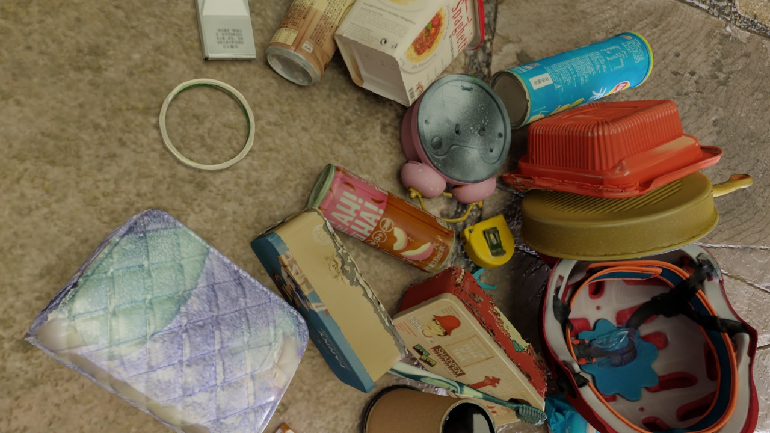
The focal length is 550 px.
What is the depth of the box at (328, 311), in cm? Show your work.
Opposite edges: (280, 221), (382, 374)
Real span ≈ 17.3 cm
Span in the image = √((382 − 280)² + (374 − 221)²) = 184 px
Distance from the camera = focal length × real span / span in the image = 550 × 17.3 / 184 = 51.7 cm
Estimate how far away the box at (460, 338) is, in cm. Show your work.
Opposite edges: (429, 277), (541, 410)
Real span ≈ 18.2 cm
Span in the image = √((541 − 429)² + (410 − 277)²) = 174 px
Distance from the camera = focal length × real span / span in the image = 550 × 18.2 / 174 = 57.5 cm
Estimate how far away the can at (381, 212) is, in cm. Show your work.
Opposite edges: (314, 185), (447, 256)
Real span ≈ 15.2 cm
Span in the image = √((447 − 314)² + (256 − 185)²) = 151 px
Distance from the camera = focal length × real span / span in the image = 550 × 15.2 / 151 = 55.4 cm
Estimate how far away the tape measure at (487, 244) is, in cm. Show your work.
Opposite edges: (465, 252), (512, 234)
Real span ≈ 5.7 cm
Span in the image = √((512 − 465)² + (252 − 234)²) = 50 px
Distance from the camera = focal length × real span / span in the image = 550 × 5.7 / 50 = 62.7 cm
